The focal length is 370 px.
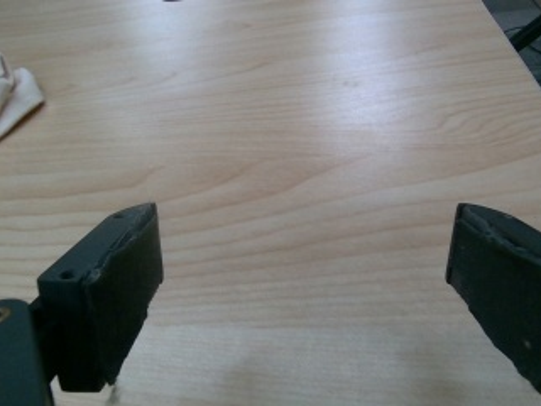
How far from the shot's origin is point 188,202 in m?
0.177

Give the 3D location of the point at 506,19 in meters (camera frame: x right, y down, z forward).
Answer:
(0.841, -0.654, 1.290)

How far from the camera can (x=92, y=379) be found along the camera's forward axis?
0.068m

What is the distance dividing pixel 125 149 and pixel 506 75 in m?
0.215

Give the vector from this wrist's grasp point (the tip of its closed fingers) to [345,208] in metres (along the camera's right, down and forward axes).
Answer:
(0.022, -0.006, 0.046)

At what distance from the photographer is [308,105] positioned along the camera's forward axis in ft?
0.689

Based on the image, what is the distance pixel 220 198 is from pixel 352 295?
0.251 ft

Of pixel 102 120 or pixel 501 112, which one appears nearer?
pixel 501 112

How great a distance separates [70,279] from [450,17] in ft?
0.901

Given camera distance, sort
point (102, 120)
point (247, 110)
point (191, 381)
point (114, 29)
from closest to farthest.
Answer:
1. point (191, 381)
2. point (247, 110)
3. point (102, 120)
4. point (114, 29)

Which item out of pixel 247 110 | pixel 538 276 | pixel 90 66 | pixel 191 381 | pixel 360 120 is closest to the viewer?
pixel 538 276

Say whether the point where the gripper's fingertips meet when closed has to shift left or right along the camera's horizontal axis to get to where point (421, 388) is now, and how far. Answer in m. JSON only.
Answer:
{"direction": "right", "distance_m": 0.036}

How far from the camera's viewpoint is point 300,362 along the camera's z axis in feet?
0.397

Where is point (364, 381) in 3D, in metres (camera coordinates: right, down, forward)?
(0.029, 0.056, 0.114)

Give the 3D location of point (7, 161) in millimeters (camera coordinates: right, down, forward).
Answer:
(-163, -26, 228)

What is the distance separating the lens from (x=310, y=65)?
0.236m

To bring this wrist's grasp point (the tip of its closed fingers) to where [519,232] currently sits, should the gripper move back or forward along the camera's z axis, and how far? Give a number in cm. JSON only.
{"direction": "back", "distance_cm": 3.7}

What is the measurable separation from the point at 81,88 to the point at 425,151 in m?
0.243

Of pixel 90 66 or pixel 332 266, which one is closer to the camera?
pixel 332 266

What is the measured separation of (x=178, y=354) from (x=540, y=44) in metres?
1.550

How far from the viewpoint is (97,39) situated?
12.98 inches

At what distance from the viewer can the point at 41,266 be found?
16.7 cm

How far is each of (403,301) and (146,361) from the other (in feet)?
0.306

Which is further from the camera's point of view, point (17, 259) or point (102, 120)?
point (102, 120)

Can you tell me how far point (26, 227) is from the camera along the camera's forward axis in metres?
0.186

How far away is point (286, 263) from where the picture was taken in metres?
0.146

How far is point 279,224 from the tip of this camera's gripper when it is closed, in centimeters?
4.8
